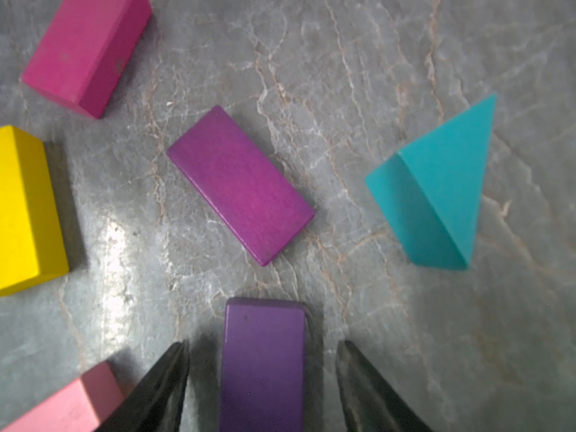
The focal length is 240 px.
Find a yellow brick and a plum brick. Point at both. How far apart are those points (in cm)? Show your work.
Yellow brick: pixel (4, 212), depth ≈ 9.4 cm
Plum brick: pixel (241, 183), depth ≈ 9.5 cm
Offset across the image ≈ 9.3 cm
Depth offset = 9.5 - 9.4 = 0.1 cm
Straight-line distance = sqrt(offset across the image^2 + depth offset^2) = sqrt(9.3^2 + 0.1^2) = 9.3 cm
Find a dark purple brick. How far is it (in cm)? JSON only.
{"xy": [263, 367], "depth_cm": 8.6}
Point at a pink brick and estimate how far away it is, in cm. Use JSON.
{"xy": [73, 403], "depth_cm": 8.5}
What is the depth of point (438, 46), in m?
0.118
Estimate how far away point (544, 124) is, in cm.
11.2
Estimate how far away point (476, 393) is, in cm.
9.7
